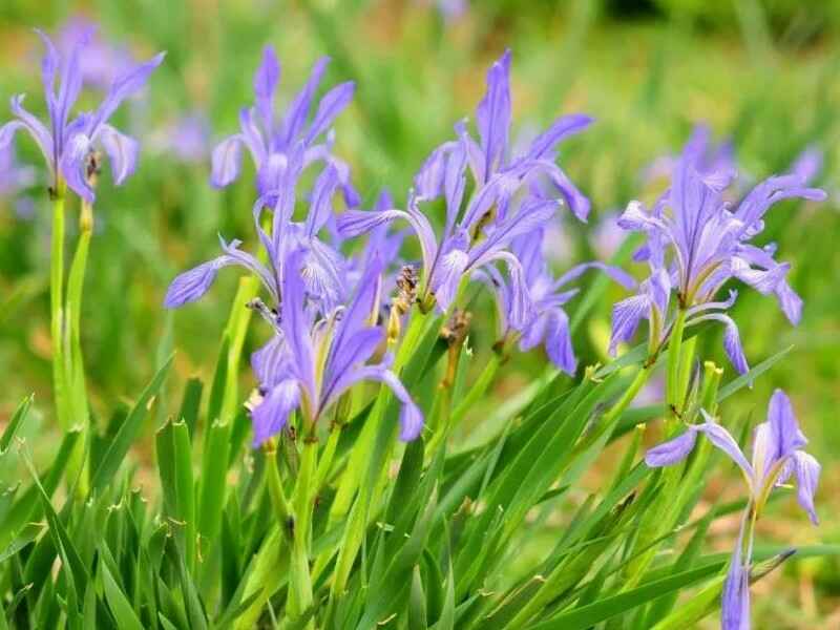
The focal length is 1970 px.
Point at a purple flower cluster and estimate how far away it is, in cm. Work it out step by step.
Position in the image: (707, 250)
Endpoints: (612, 351), (805, 166)
Size in the image = sqrt((805 - 612)^2 + (351 - 166)^2) = 267 px
True size: about 7.7 cm
Distance = focal length * true size / size in the image = 1970 * 7.7 / 267 = 56.8 cm
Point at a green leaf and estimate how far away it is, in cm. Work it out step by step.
Position in the image: (128, 432)
Endpoints: (95, 490), (171, 355)
Size in the image = sqrt((171 - 95)^2 + (490 - 355)^2) = 155 px
True size: about 4.8 cm
Distance = focal length * true size / size in the image = 1970 * 4.8 / 155 = 61.0 cm
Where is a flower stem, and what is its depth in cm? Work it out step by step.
Position in the image: (76, 347)
Endpoints: (78, 494), (82, 202)
Size in the image = sqrt((82 - 78)^2 + (494 - 202)^2) = 292 px
True size: about 9.4 cm
Distance = focal length * true size / size in the image = 1970 * 9.4 / 292 = 63.4 cm
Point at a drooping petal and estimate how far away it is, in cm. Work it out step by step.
Position in the image: (601, 267)
Endpoints: (560, 276), (632, 276)
Size in the image = 632 - 560 = 72 px
True size: about 2.3 cm
Distance = focal length * true size / size in the image = 1970 * 2.3 / 72 = 62.9 cm
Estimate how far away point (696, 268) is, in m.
0.563
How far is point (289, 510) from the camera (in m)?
0.555
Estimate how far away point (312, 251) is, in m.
0.554
